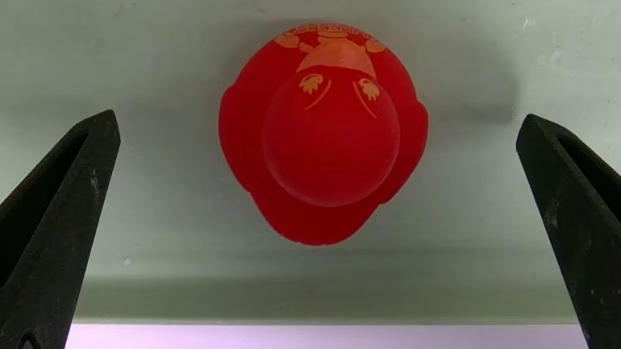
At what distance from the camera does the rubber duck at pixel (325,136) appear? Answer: Roughly 0.090 metres.
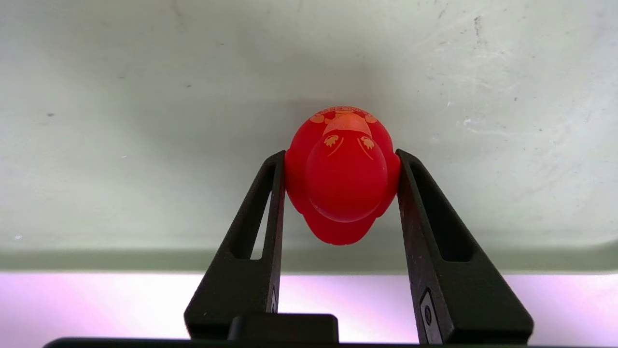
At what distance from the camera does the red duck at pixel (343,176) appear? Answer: Roughly 0.107 metres.
